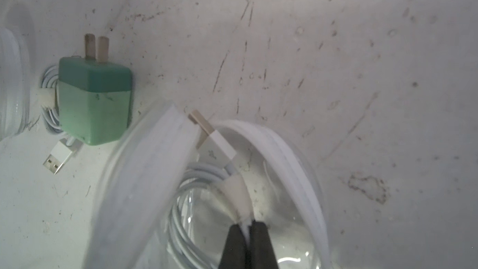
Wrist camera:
Tell me the width of the green adapter in the real world.
About 48 mm.
